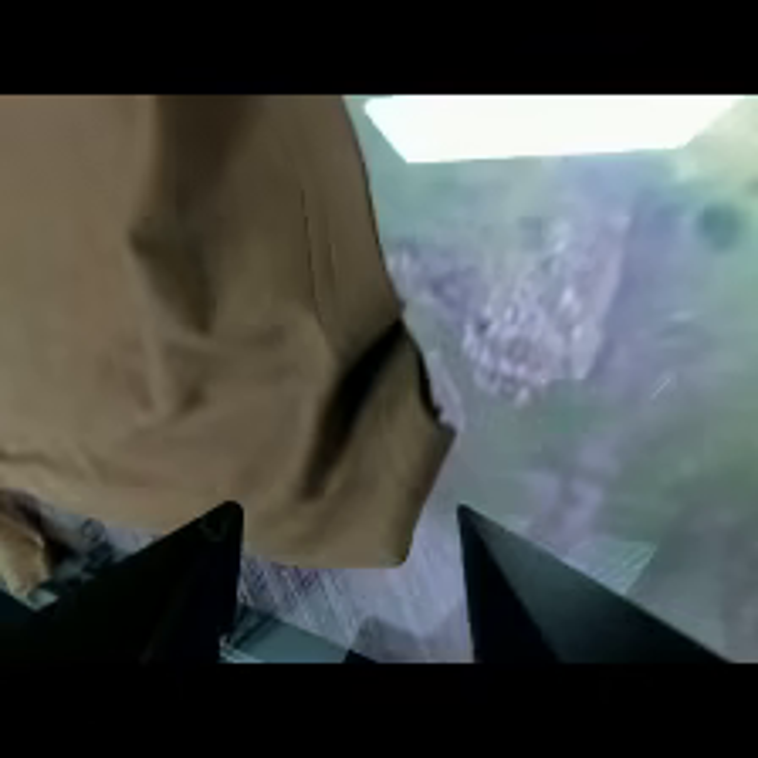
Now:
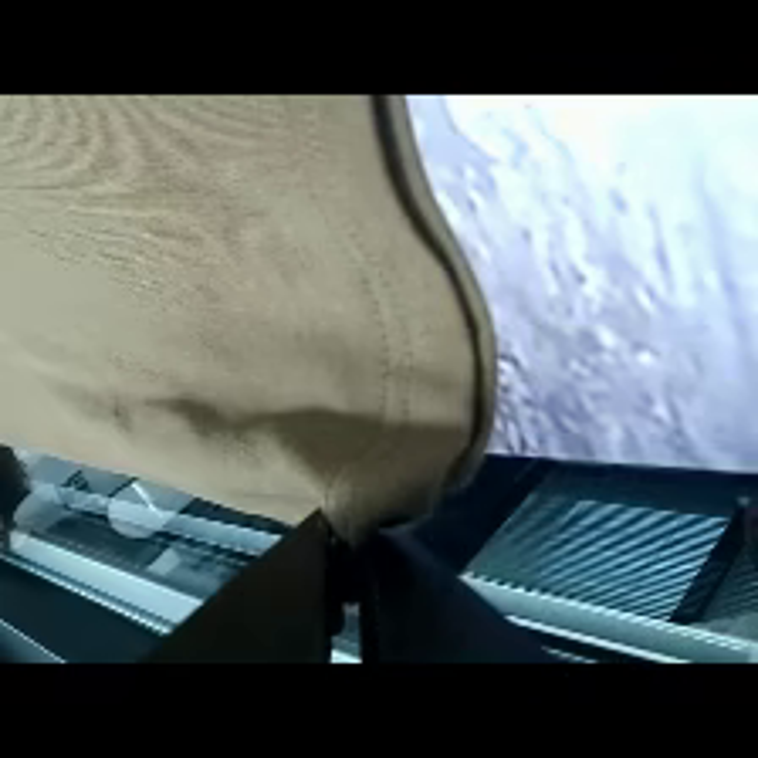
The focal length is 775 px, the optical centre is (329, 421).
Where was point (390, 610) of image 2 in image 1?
on the gripper
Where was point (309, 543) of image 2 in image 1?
on the gripper
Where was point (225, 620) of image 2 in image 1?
on the gripper
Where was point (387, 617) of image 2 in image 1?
on the gripper
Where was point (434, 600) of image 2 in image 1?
on the gripper
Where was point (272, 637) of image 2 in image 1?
on the gripper
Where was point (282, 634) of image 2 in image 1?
on the gripper
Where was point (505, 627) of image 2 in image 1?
on the gripper
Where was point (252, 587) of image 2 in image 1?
on the gripper
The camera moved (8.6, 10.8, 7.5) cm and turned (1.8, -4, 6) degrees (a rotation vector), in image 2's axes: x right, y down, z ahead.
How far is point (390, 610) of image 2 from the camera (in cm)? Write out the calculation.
Same point in image 1: it moves with the camera, so can't triangulate
Depth ≈ 13.8 cm
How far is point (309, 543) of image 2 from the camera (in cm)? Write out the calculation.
Same point in image 1: it moves with the camera, so can't triangulate
Depth ≈ 16.7 cm
